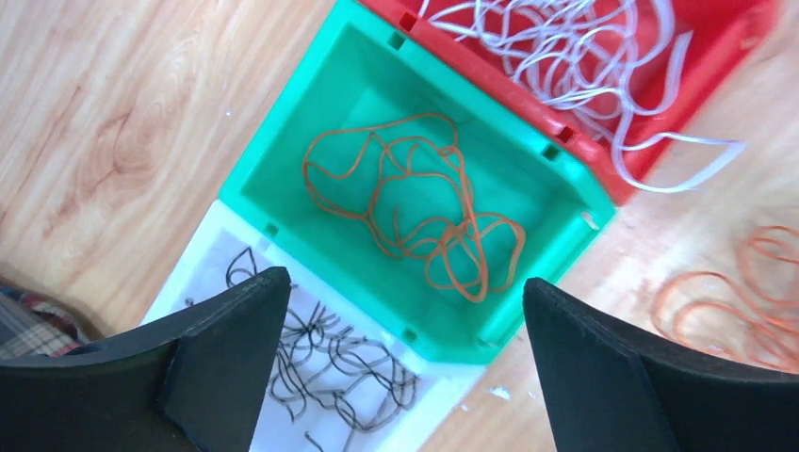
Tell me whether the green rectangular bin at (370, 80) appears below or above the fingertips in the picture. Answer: In the picture, the green rectangular bin at (370, 80) is above the fingertips.
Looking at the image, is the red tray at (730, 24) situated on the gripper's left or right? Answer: Confirmed: right.
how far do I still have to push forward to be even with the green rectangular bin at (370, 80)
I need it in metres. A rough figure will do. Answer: Close to 0.16 m.
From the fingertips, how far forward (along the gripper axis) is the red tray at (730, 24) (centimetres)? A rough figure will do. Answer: Around 13 cm forward.
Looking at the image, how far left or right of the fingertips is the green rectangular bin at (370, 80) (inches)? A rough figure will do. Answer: It comes to 1 in to the left.
